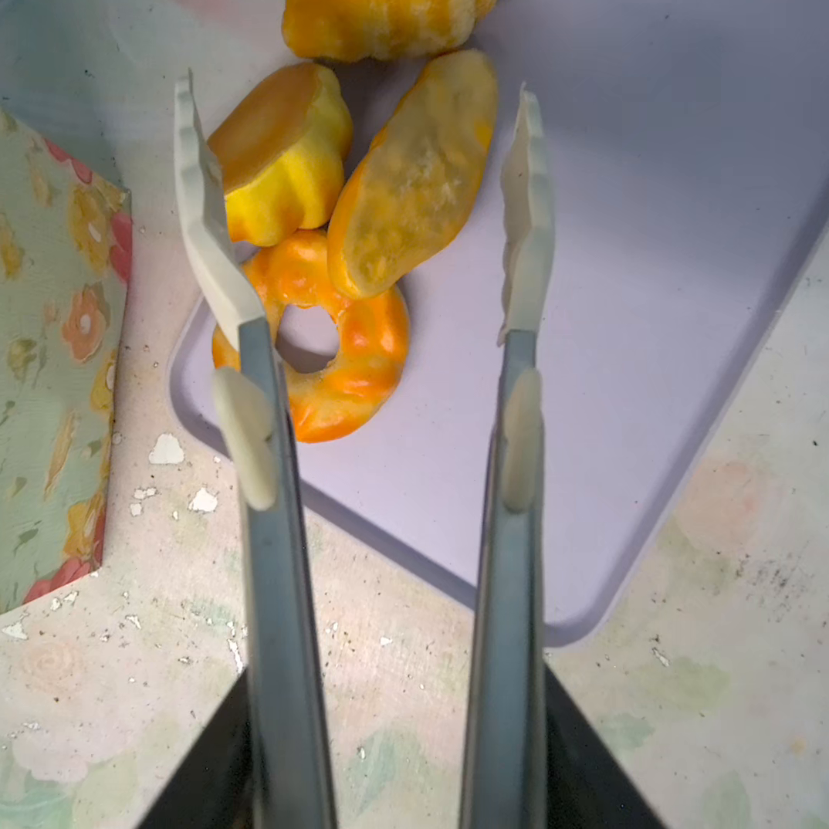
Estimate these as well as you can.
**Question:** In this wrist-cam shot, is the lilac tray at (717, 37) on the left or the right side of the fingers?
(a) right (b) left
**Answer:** a

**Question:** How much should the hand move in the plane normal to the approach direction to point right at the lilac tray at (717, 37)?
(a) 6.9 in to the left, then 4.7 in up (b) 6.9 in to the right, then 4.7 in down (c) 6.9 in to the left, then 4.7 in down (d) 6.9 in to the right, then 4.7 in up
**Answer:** d

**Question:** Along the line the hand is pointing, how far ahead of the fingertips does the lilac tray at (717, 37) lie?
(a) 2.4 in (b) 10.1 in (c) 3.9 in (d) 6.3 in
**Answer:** b

